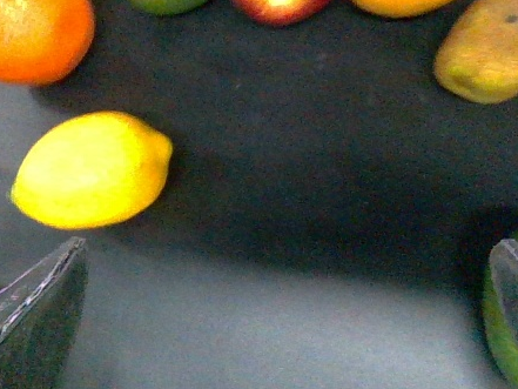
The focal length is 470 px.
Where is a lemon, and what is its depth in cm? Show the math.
Position in the image: (98, 168)
Edges: (35, 143), (152, 202)
Size in pixels = √((152 − 35)² + (202 − 143)²) = 131 px
Actual size ≈ 7.7 cm
Distance from the camera = focal length × actual size / size in pixels = 470 × 7.7 / 131 = 27.6 cm
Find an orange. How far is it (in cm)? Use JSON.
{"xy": [19, 11], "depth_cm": 29.6}
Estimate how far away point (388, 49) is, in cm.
33.0
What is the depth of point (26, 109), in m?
0.367
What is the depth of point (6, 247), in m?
0.318
